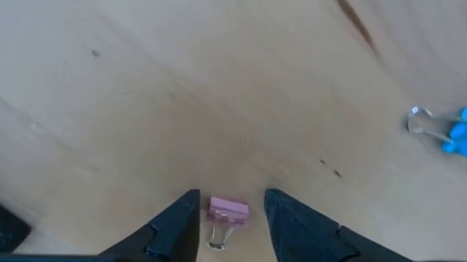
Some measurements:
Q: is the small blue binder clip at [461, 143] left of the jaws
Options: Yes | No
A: No
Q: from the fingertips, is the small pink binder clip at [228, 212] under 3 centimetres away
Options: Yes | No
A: Yes
